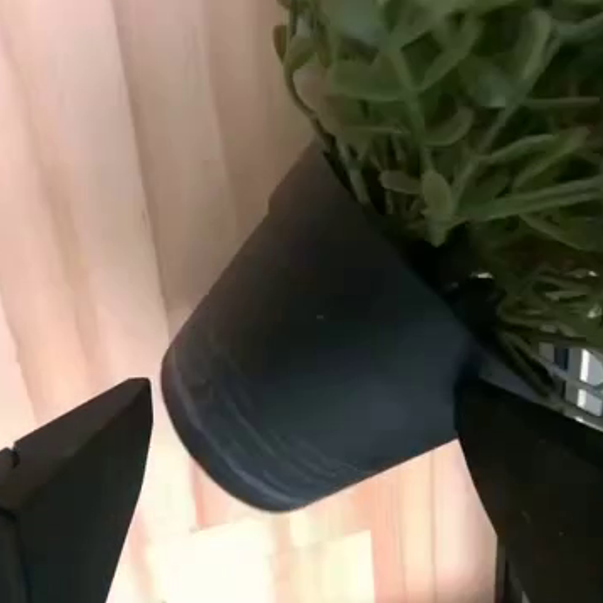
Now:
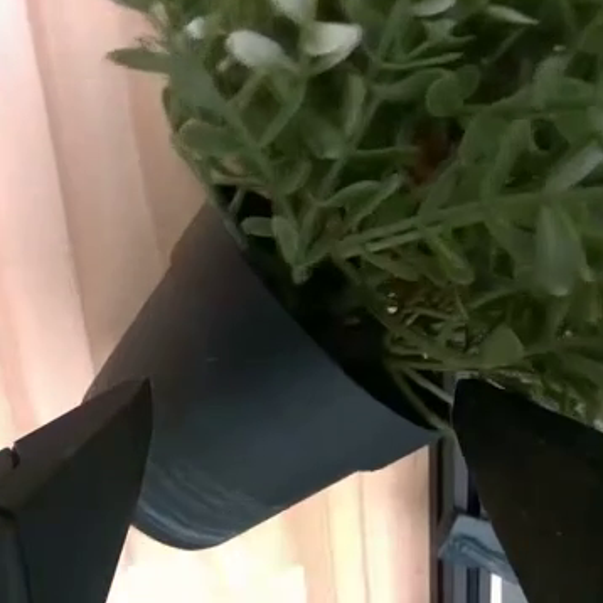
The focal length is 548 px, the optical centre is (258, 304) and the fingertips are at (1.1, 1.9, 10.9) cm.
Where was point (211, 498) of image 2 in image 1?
[309, 462]
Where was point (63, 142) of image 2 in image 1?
[140, 96]
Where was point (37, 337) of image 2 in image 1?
[116, 305]
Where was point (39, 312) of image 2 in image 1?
[117, 279]
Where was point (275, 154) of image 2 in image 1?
[429, 100]
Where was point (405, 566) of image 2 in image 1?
[472, 540]
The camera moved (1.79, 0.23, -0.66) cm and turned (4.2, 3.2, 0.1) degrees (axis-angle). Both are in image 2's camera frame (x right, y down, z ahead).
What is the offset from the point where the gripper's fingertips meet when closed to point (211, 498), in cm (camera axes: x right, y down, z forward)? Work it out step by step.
Same point in image 1: (309, 462)
Lens distortion: small
Without the rotation = (309, 462) rotated by (-4.2, -3.2, -0.1) degrees = (279, 506)
Parallax in x = 279 - 211 = 68 px
Pixels from centre = 279 - 258 = 21 px
Depth = (focal length × move right - pixels from centre × move ahead) / parallax = (548 × 1.79 - 21 × (-0.66)) / 68 = (980.92 - (-13.86)) / 68 = 994.78 / 68 = 14.6 cm
Right of the camera = (x - centre x) × depth / focal length = (211 - 258) × 14.6 / 548 = -1.3 cm
Down from the camera = (y - centre y) × depth / focal length = (498 - 304) × 14.6 / 548 = 5.2 cm
Offset = (right, down, depth) - fingertips = (-1.3, 5.2, 14.6) - (1.1, 1.9, 10.9) = (-2.4, 3.3, 3.7) cm
Would the fingertips close on that exact spot? no
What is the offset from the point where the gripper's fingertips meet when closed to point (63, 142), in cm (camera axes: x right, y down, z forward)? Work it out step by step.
Same point in image 1: (140, 96)
Lens distortion: small
Without the rotation = (140, 96) rotated by (-4.2, -3.2, -0.1) degrees = (111, 139)
Parallax in x = 111 - 63 = 48 px
Pixels from centre = 111 - 258 = -147 px
Depth = (focal length × move right - pixels from centre × move ahead) / parallax = (548 × 1.79 - (-147) × (-0.66)) / 48 = (980.92 - 97.02) / 48 = 883.9 / 48 = 18.4 cm
Right of the camera = (x - centre x) × depth / focal length = (63 - 258) × 18.4 / 548 = -6.5 cm
Down from the camera = (y - centre y) × depth / focal length = (142 - 304) × 18.4 / 548 = -5.4 cm
Offset = (right, down, depth) - fingertips = (-6.5, -5.4, 18.4) - (1.1, 1.9, 10.9) = (-7.6, -7.3, 7.5) cm
Would the fingertips close on that exact spot? no
